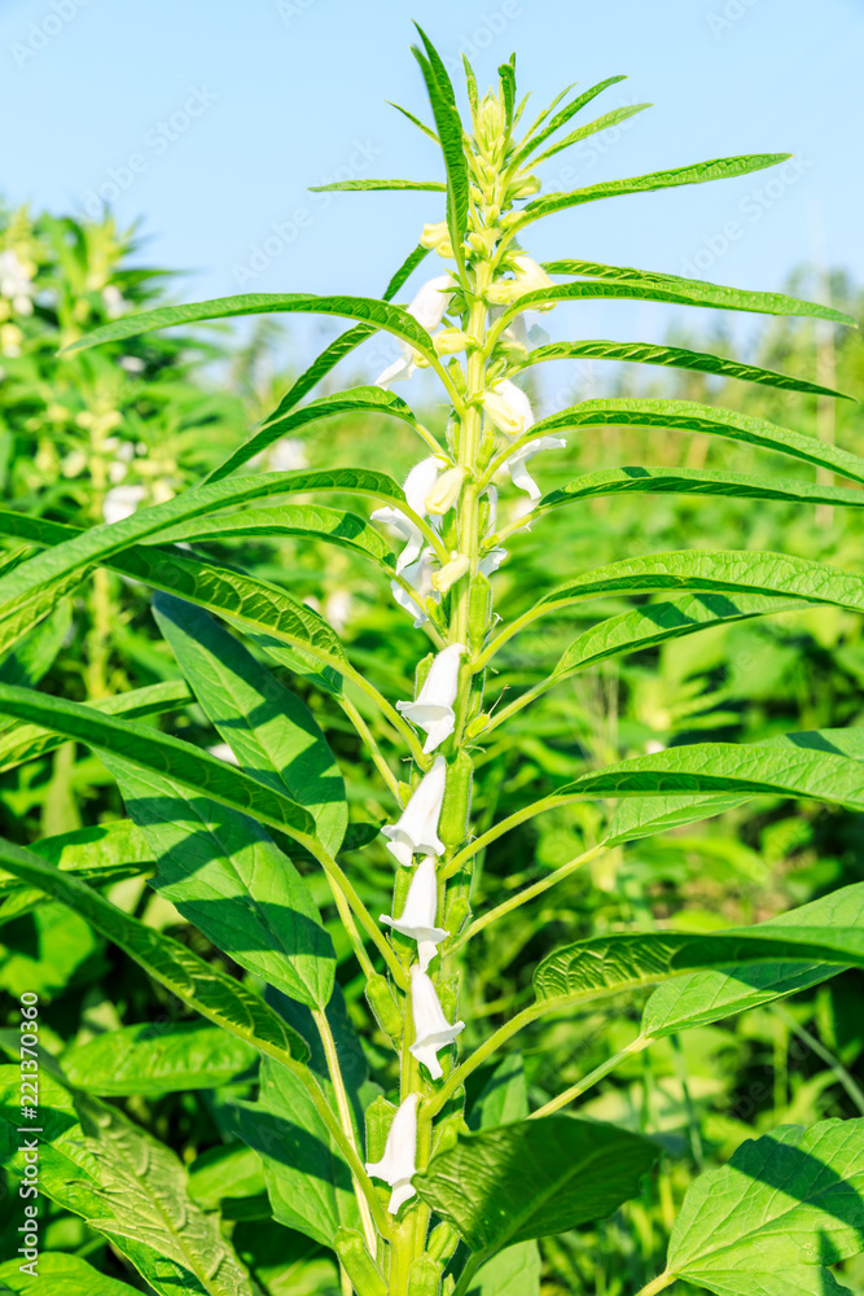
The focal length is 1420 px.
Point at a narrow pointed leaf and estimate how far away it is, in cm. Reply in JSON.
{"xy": [676, 363], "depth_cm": 34.9}
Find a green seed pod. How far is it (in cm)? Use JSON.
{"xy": [456, 801], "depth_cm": 36.0}
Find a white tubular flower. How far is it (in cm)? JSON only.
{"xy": [399, 1154], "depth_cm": 34.5}
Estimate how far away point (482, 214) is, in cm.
38.6
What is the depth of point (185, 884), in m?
0.38
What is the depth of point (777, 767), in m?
0.32
